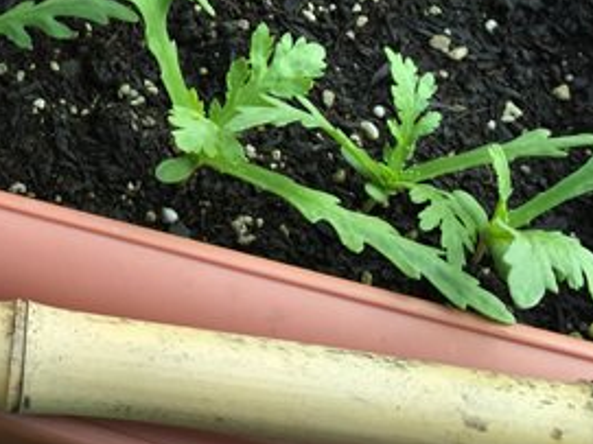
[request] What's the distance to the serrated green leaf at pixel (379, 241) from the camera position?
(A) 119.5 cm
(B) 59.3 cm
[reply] B
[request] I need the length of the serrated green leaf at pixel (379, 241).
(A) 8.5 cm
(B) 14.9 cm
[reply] A
